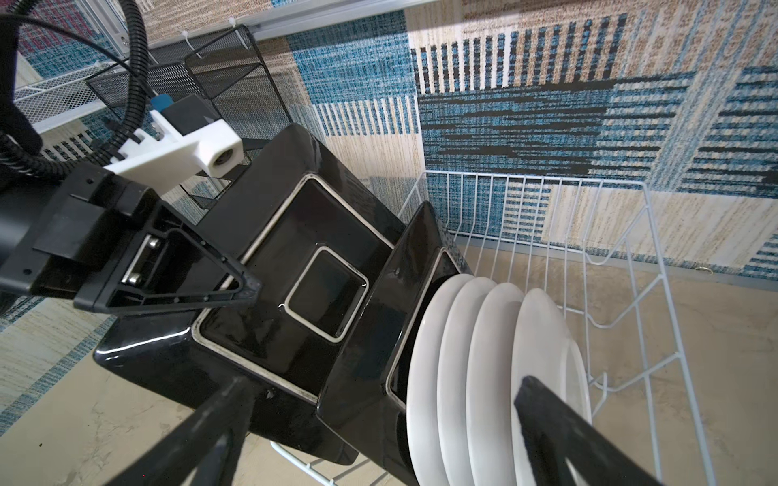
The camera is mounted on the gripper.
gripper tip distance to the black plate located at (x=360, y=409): 13 cm.
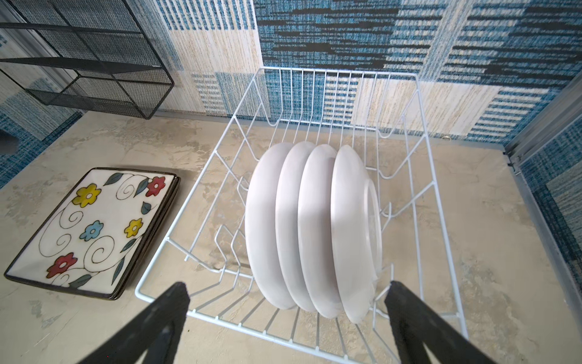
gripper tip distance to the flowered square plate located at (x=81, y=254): 44 cm.
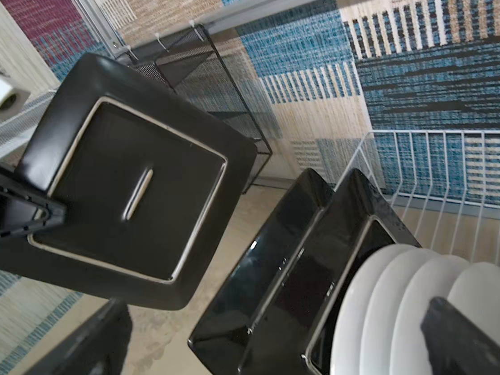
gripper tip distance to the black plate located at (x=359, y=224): 22 cm.
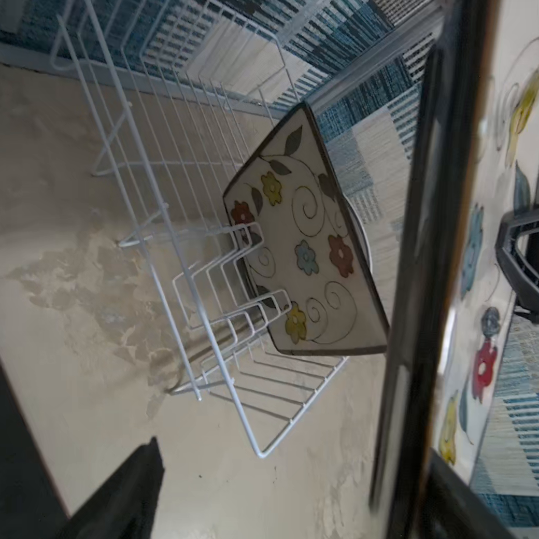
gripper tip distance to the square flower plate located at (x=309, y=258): 27 cm.
